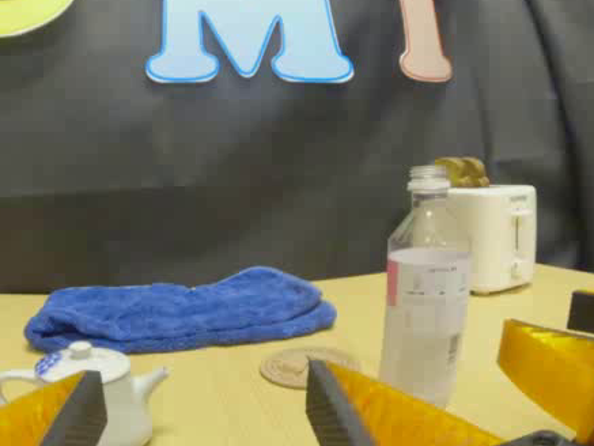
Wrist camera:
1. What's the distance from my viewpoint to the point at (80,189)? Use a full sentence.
The camera is separated from the point at (80,189) by 63.9 cm.
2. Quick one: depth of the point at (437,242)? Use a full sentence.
The point at (437,242) sits 28.8 cm from the camera.
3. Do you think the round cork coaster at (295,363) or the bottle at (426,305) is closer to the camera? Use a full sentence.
Of the round cork coaster at (295,363) and the bottle at (426,305), the shallower in depth is the bottle.
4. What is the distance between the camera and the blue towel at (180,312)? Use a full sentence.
Relative to the camera, the blue towel at (180,312) sits at a depth of 50.0 cm.
